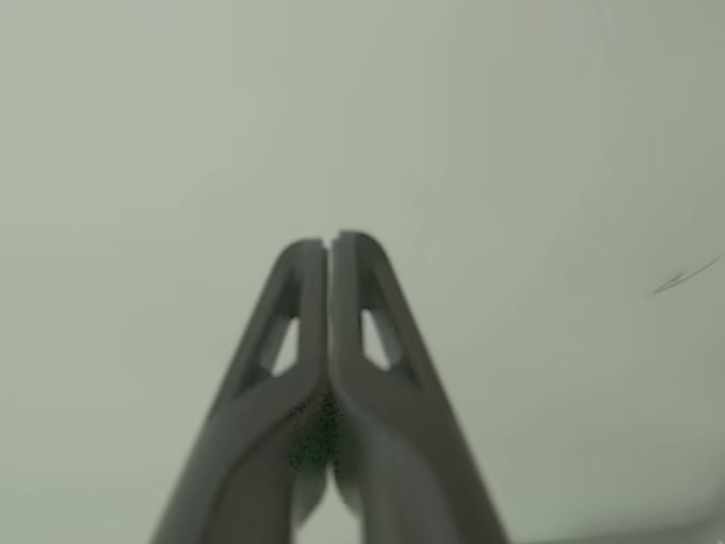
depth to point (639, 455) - 34.7 in.
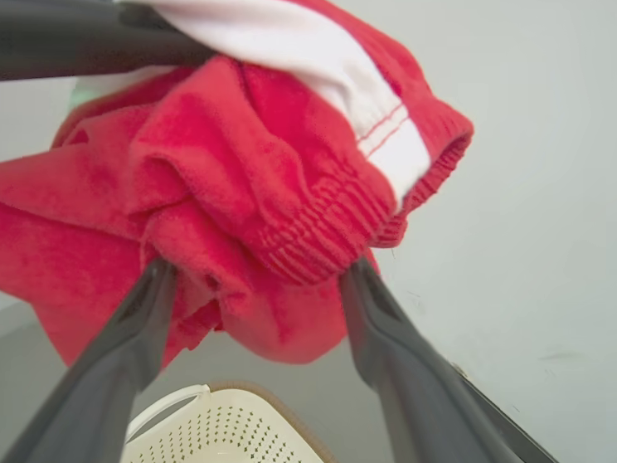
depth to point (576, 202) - 19.2 in.
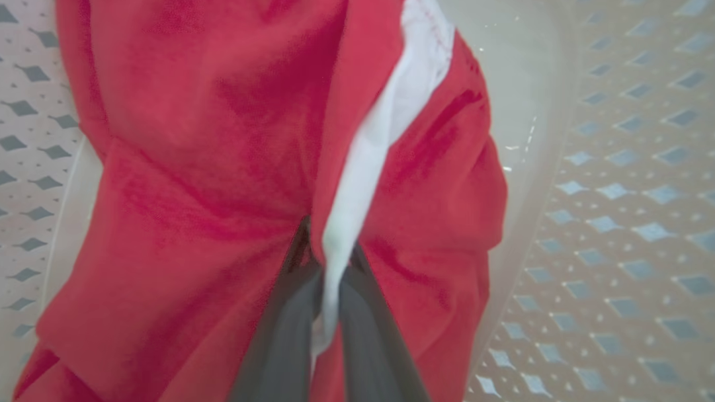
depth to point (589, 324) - 4.2 in.
